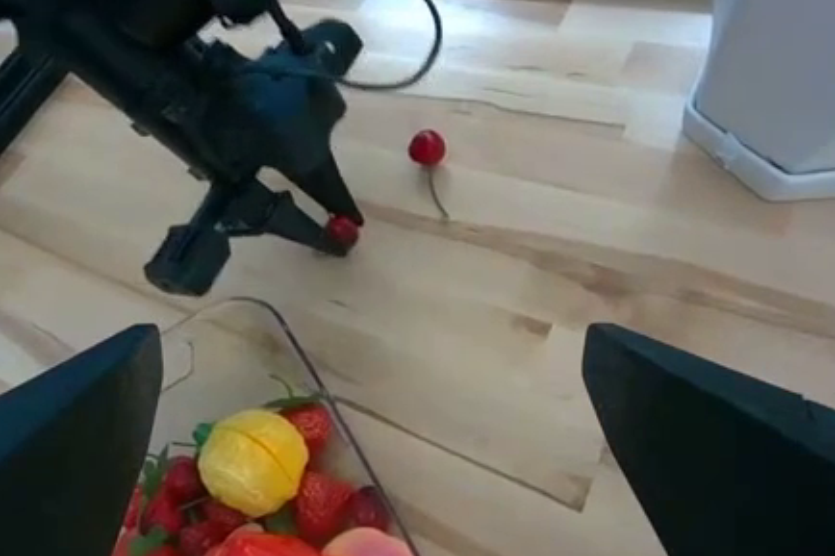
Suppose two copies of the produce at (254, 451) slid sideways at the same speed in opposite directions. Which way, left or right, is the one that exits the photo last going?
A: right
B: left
A
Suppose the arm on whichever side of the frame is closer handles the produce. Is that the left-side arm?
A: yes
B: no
A
